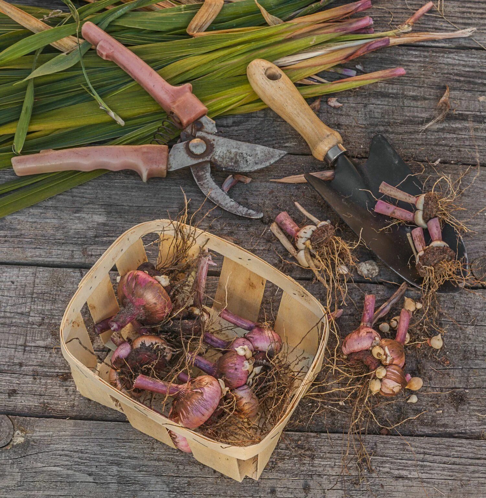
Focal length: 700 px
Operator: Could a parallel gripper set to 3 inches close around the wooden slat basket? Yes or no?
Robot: no
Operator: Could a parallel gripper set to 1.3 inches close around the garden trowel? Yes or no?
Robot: no
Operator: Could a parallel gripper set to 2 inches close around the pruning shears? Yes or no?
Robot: no
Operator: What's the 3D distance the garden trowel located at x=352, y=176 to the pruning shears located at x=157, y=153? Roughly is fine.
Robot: Looks like 7 inches.
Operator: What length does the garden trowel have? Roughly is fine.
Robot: 10 inches or so.
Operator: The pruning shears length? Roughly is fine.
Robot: It measures roughly 9 inches.
